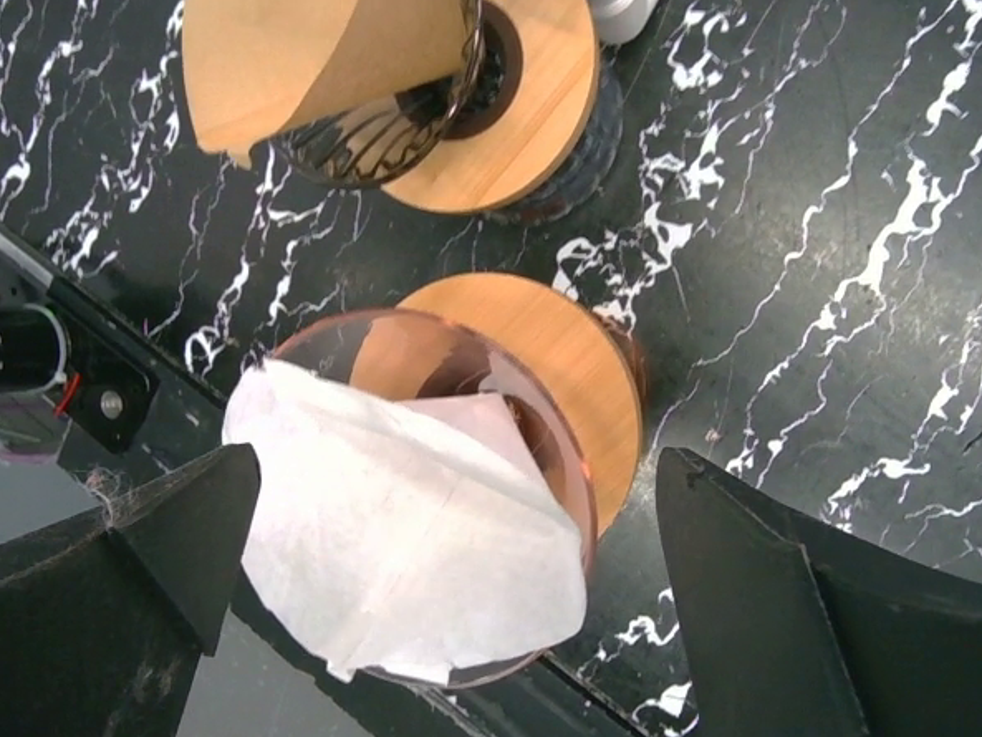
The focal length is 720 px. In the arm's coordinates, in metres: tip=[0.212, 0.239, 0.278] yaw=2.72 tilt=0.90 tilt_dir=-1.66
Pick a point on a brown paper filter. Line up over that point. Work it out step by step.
Brown paper filter: pixel (371, 14)
Spot straight below the gripper: (587, 412)
Gap right in the image ≈ -0.046 m
Gap up in the image ≈ 0.120 m
Image right, in the arm's axes = (cos(yaw), sin(yaw)) = (cos(2.72), sin(2.72)) = (-0.912, 0.409)
Image up, in the arm's axes = (-sin(yaw), cos(yaw)) = (-0.409, -0.912)
Move = gap right * image right + gap up * image up = -0.046 * (-0.912, 0.409) + 0.120 * (-0.409, -0.912) = (-0.007, -0.128) m
Goal = tip + move = (0.212, 0.239) + (-0.007, -0.128) = (0.205, 0.111) m
Distance to move = sqrt((-0.007)^2 + (-0.128)^2) = 0.128 m
Already lined up (within 0.02 m)? 0.128 >= 0.02, so no
